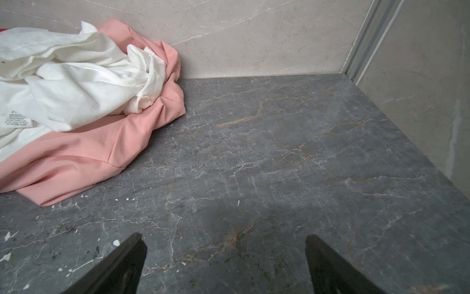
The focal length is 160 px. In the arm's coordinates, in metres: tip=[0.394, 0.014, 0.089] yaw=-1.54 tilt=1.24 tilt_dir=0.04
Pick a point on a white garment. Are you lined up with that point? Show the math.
White garment: at (71, 80)
Going straight down, the gripper lands at: (226, 270)
Offset right in the image ≈ -0.185 m
Offset up in the image ≈ 0.168 m
Image right, in the arm's axes = (cos(yaw), sin(yaw)) = (cos(-1.54), sin(-1.54)) = (0.031, -1.000)
Image up, in the arm's axes = (-sin(yaw), cos(yaw)) = (1.000, 0.031)
Move = offset right · image right + offset up · image up = -0.185 · (0.031, -1.000) + 0.168 · (1.000, 0.031) = (0.162, 0.190) m
New position = tip + move = (0.394, 0.014) + (0.162, 0.190) = (0.556, 0.204) m
Length of the move = √(0.162² + 0.190²) = 0.250 m
Lined up (within 0.02 m)? 0.250 ≥ 0.02, so no
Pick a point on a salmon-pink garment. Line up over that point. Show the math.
Salmon-pink garment: at (59, 165)
Going straight down, the gripper lands at: (226, 270)
Offset right in the image ≈ -0.196 m
Offset up in the image ≈ 0.093 m
Image right, in the arm's axes = (cos(yaw), sin(yaw)) = (cos(-1.54), sin(-1.54)) = (0.031, -1.000)
Image up, in the arm's axes = (-sin(yaw), cos(yaw)) = (1.000, 0.031)
Move = offset right · image right + offset up · image up = -0.196 · (0.031, -1.000) + 0.093 · (1.000, 0.031) = (0.087, 0.199) m
New position = tip + move = (0.394, 0.014) + (0.087, 0.199) = (0.481, 0.213) m
Length of the move = √(0.087² + 0.199²) = 0.217 m
Lined up before moving (within 0.02 m)? 0.217 ≥ 0.02, so no
